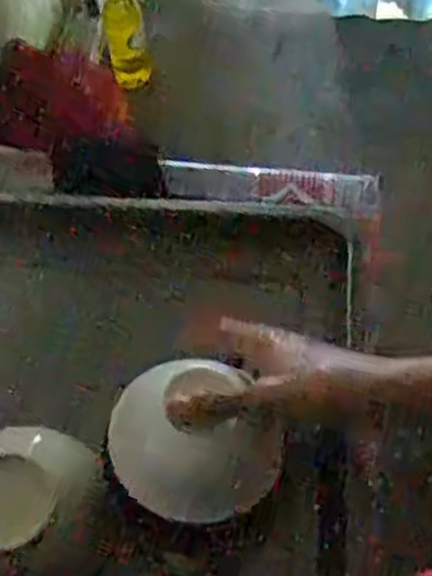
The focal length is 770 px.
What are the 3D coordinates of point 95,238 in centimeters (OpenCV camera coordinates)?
(-10.0, -4.1, 63.7)

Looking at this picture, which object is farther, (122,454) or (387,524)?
(122,454)

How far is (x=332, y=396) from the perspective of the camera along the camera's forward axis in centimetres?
44.1

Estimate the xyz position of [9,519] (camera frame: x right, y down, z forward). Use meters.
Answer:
(-0.121, 0.135, 0.460)

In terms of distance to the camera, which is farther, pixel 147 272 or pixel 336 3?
pixel 336 3

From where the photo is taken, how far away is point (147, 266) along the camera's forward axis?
64.4 cm

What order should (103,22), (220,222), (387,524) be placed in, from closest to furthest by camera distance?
(387,524) → (220,222) → (103,22)

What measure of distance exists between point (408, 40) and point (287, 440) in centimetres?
159.0

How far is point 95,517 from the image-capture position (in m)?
0.46

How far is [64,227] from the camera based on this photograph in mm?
634

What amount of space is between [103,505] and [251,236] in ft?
0.83

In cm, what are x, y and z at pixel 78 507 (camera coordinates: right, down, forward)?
(-8.3, 13.1, 46.9)

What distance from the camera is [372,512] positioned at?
425 mm

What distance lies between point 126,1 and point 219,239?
1187 millimetres

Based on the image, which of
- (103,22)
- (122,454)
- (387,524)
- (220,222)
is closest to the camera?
(387,524)

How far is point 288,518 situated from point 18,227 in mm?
337

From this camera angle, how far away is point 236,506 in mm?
443

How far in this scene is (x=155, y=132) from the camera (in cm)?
180.5

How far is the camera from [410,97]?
191.6 centimetres

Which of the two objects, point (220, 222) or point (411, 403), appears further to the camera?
point (220, 222)

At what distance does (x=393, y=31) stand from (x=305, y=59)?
0.22m

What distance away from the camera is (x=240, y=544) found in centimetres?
43.4

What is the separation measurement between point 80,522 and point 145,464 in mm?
50
